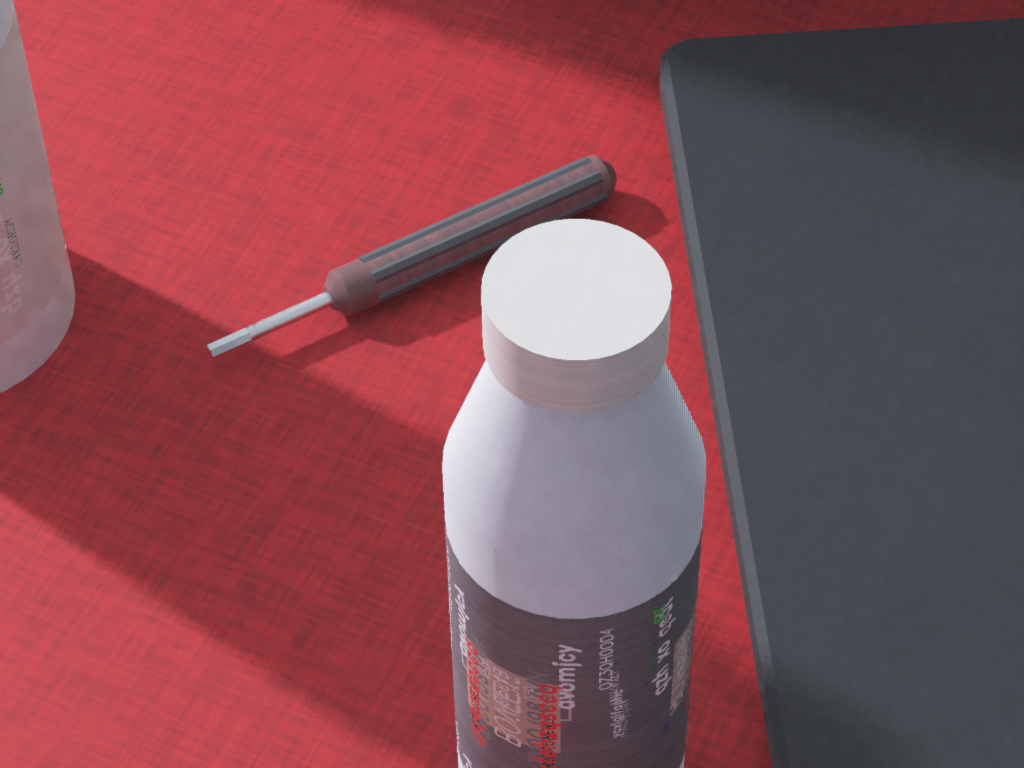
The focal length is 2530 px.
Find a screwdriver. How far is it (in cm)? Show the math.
Pixel: (444, 246)
Endpoints: (208, 352), (613, 170)
Size in pixels = sqrt((613 - 208)^2 + (352 - 170)^2) = 444 px
Real size: about 10.7 cm
Depth = focal length * real size / size in pixels = 2530 * 10.7 / 444 = 61.0 cm
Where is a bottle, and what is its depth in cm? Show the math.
Pixel: (573, 512)
Endpoints: (444, 493), (704, 493)
Size in pixels = 704 - 444 = 260 px
Real size: about 4.4 cm
Depth = focal length * real size / size in pixels = 2530 * 4.4 / 260 = 42.8 cm
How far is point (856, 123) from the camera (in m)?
0.61
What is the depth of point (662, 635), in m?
0.44
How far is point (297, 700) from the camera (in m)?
0.52
